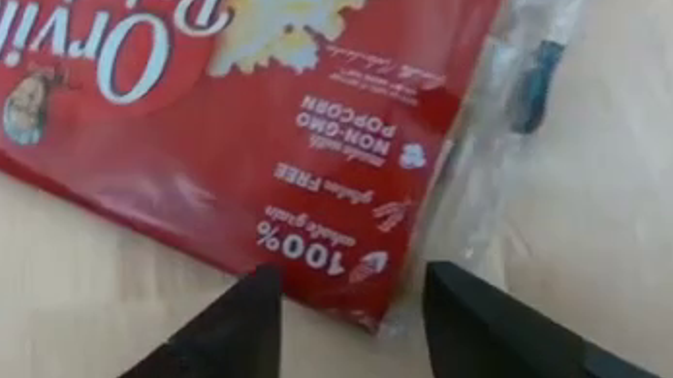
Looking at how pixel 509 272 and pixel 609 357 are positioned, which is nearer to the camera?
pixel 609 357

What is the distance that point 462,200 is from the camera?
0.370 ft

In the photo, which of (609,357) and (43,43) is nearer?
(609,357)

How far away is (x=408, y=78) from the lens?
103mm

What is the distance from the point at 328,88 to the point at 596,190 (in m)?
0.048

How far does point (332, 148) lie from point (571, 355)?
49 millimetres

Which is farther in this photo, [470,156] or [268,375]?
[470,156]

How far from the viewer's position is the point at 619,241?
107 millimetres

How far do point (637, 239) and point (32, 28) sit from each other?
0.119 metres

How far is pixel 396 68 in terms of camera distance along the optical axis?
10.4 centimetres

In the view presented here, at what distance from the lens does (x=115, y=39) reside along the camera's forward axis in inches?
4.60

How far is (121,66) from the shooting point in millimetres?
116

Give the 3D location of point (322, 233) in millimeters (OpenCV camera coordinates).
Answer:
(-3, 7, 105)

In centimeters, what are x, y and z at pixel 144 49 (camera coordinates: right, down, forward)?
(-3.6, -2.6, 11.5)

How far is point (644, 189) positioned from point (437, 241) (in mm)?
35

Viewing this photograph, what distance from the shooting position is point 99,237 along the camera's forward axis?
0.124 m

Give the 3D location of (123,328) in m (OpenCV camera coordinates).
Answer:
(-0.042, 0.027, 0.120)

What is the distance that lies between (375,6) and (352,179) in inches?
1.16

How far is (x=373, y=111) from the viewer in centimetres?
10.4

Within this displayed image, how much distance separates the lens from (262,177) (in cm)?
10.8

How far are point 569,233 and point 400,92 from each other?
0.123ft
